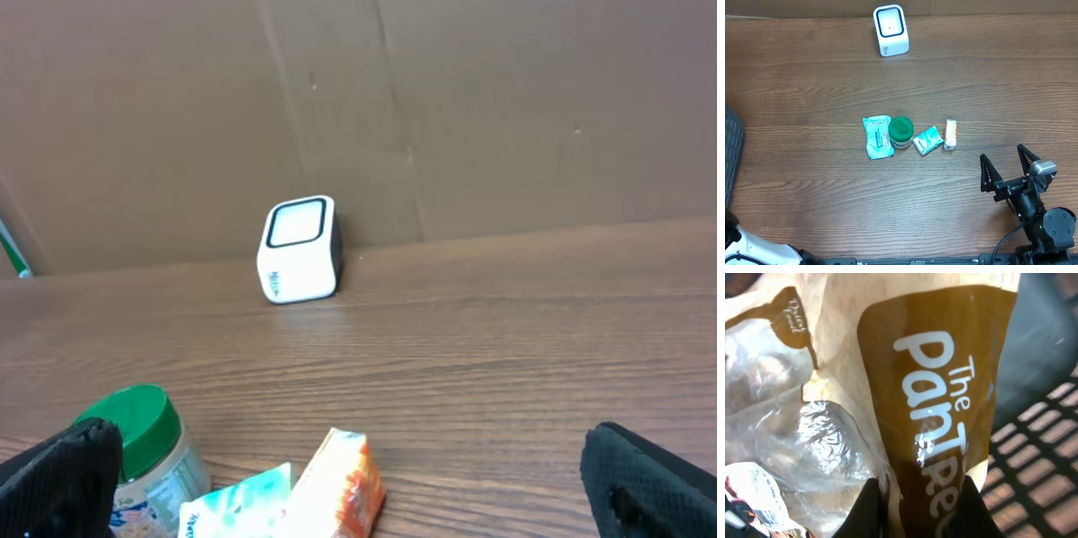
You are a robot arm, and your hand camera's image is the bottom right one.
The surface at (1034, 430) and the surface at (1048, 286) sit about 5.4 inches from each other.
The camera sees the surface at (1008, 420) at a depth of 9.7 inches.
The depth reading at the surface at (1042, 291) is 8.8 inches.
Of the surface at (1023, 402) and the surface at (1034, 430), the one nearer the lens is the surface at (1034, 430).
